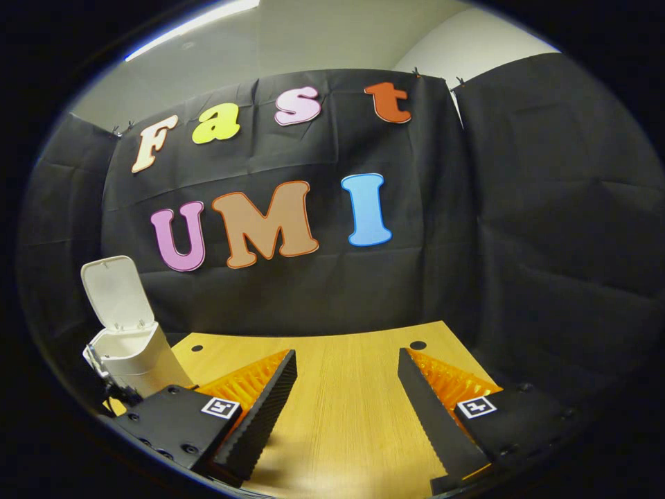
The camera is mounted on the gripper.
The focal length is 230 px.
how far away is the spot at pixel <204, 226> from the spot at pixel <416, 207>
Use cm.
87.0
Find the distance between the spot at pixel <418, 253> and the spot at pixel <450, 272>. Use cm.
19.0
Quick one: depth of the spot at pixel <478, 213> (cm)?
89.9
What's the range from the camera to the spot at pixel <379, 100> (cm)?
84.8
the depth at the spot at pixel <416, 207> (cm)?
87.1
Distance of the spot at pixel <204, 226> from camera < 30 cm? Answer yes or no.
No.
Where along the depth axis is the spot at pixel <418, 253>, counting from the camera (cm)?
88.2
